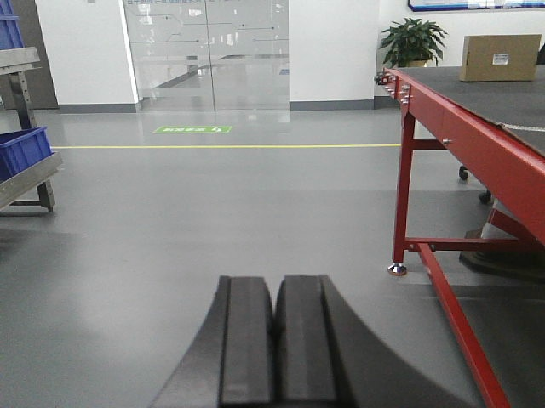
[INFO] the red table seen at (460,127) depth from viewpoint: 3.3 feet
[INFO] pixel (516,108) depth (from camera): 3.5 feet
[INFO] farther item, pixel (339,372) vs pixel (50,237): pixel (50,237)
[INFO] pixel (441,274) depth value: 4.9 feet
[INFO] the red table seen at (460,127) ↔ pixel (305,200) distance: 5.0 feet
